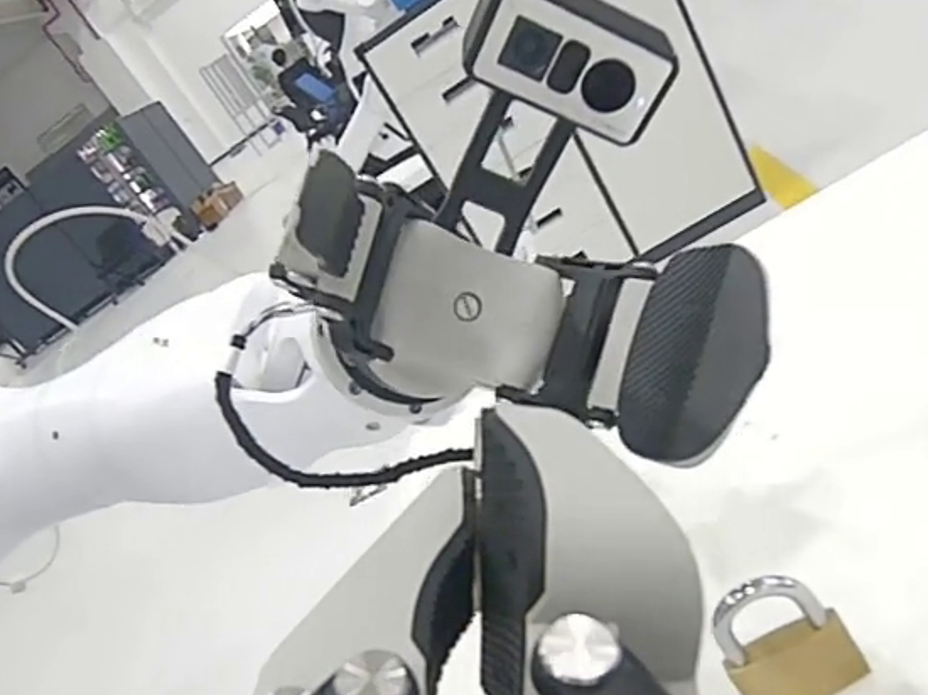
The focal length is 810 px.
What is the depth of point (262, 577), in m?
2.264
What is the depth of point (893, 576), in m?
0.311
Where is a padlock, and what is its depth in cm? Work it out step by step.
Location: (787, 653)
Endpoints: (727, 676), (833, 612)
Apparent size = sqrt((833 - 727)^2 + (676 - 612)^2) = 124 px
True size: about 4.3 cm
Distance from the camera = focal length * true size / apparent size = 810 * 4.3 / 124 = 28.1 cm
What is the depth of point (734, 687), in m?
0.320
